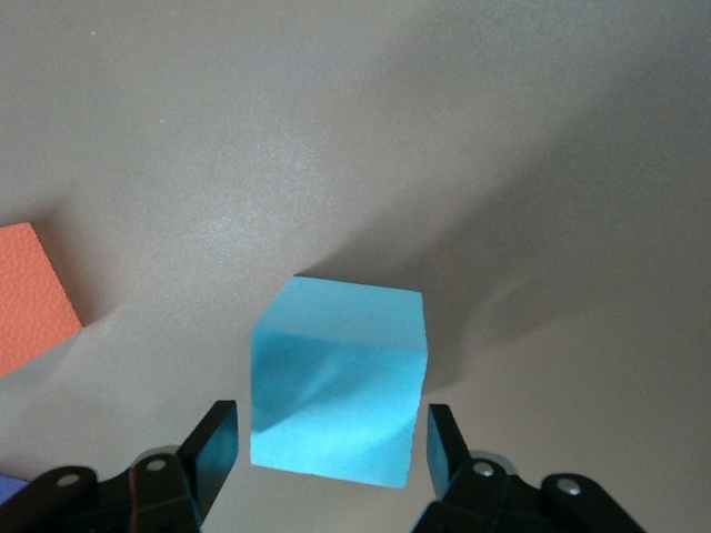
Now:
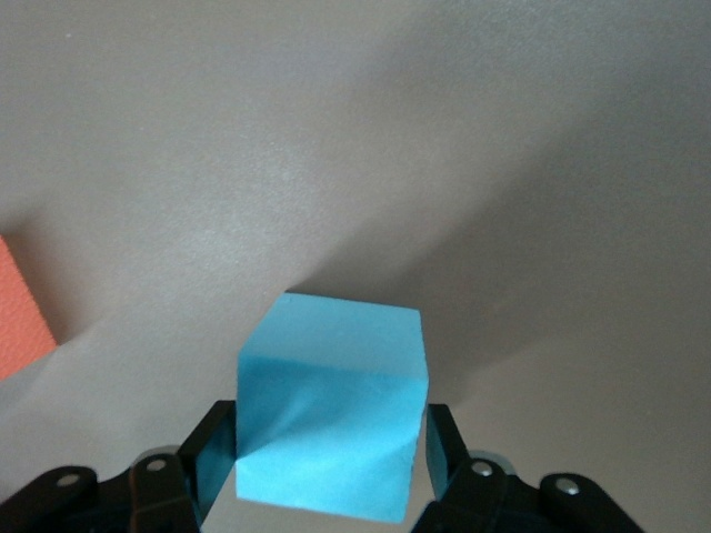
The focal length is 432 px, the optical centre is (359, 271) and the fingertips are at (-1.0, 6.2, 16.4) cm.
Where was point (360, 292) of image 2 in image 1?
[367, 276]
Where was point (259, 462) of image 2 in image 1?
[271, 430]
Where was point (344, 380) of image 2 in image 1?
[349, 354]
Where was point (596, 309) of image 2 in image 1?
[594, 291]
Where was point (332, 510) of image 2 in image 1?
[340, 475]
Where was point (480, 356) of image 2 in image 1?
[480, 337]
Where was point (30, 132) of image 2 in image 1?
[57, 125]
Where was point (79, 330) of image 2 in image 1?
[103, 312]
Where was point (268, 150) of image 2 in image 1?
[281, 141]
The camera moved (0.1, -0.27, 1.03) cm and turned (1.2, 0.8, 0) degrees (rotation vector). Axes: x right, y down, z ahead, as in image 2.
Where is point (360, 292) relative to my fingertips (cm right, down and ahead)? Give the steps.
Match in image 1: (367, 276)
Lens distortion: small
Without the rotation = (367, 276) rotated by (-1.2, -0.8, 0) degrees = (361, 285)
Parallax in y = 285 - 292 = -7 px, too small to triangulate
Depth by eye ≈ 18.8 cm
Right of the camera = (x - centre x) * depth / focal length = (360 - 359) * 18.8 / 432 = 0.0 cm
Down from the camera = (y - centre y) * depth / focal length = (292 - 271) * 18.8 / 432 = 0.9 cm
Offset = (right, down, depth) - fingertips = (0.0, 0.9, 18.8) - (-1.0, 6.2, 16.4) = (1.0, -5.3, 2.4) cm
Between the fingers? no
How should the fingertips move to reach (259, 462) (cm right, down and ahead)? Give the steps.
Match in image 1: (271, 430)
Lens distortion: small
Without the rotation = (271, 430) rotated by (-1.2, -0.8, 0) degrees = (264, 441)
Parallax in y = 441 - 462 = -21 px
Pixels from centre = 441 - 271 = 170 px
Depth = (focal length * move down - pixels from centre * move ahead) / parallax = (432 * (-0.27) - 170 * 1.03) / (-21) = (-116.64 - 175.1) / (-21) = -291.74 / (-21) = 13.9 cm
Right of the camera = (x - centre x) * depth / focal length = (259 - 359) * 13.9 / 432 = -3.2 cm
Down from the camera = (y - centre y) * depth / focal length = (462 - 271) * 13.9 / 432 = 6.1 cm
Offset = (right, down, depth) - fingertips = (-3.2, 6.1, 13.9) - (-1.0, 6.2, 16.4) = (-2.2, -0.1, -2.5) cm
Between the fingers? maybe
